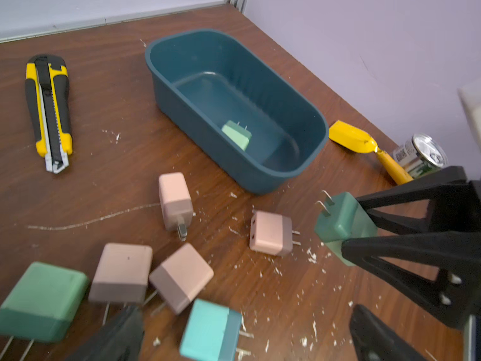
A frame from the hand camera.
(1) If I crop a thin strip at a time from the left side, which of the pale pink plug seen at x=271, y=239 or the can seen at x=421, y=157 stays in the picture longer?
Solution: The can
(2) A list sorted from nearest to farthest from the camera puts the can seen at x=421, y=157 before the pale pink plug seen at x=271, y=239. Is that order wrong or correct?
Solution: Wrong
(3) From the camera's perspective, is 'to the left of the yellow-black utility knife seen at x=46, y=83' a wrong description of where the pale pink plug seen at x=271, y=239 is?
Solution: Yes
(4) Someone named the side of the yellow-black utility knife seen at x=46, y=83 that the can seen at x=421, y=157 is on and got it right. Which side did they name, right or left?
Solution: Right
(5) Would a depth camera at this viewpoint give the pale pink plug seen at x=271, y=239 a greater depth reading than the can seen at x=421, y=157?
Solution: No
